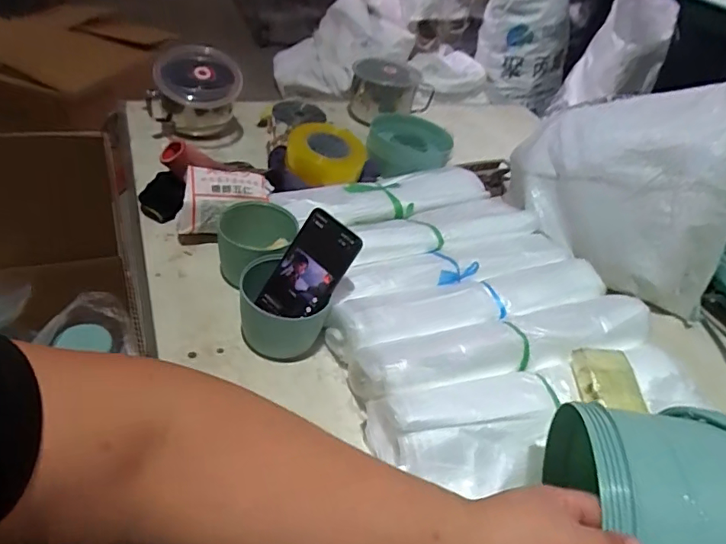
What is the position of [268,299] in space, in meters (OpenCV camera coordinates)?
(-0.111, 0.032, 0.590)

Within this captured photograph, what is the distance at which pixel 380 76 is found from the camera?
0.984m

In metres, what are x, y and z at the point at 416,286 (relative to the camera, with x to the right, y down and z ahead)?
(0.064, 0.018, 0.638)

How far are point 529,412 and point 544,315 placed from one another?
0.150 m

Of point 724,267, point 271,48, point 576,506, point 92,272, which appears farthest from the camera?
point 271,48

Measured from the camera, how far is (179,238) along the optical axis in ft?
2.258

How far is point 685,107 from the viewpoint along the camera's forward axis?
70.1 centimetres

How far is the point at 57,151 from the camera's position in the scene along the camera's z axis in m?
0.738

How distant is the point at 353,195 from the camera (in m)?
0.766

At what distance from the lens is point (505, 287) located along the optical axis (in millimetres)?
678

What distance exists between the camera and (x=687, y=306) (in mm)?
775

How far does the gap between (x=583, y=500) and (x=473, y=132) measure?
0.844 m

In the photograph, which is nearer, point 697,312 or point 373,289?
point 373,289

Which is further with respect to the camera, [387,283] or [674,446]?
[387,283]

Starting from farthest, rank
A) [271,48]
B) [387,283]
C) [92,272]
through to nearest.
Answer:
[271,48], [92,272], [387,283]

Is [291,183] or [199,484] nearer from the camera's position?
[199,484]

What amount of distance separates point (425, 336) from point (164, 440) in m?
0.359

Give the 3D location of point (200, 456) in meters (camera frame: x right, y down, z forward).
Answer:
(-0.085, 0.096, 0.261)

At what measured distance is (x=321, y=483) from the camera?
11.27 inches

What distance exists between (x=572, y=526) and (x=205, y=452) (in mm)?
231

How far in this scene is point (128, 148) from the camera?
86.7 cm

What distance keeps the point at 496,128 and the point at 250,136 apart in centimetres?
51.5

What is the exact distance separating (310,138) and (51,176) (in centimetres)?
42.5
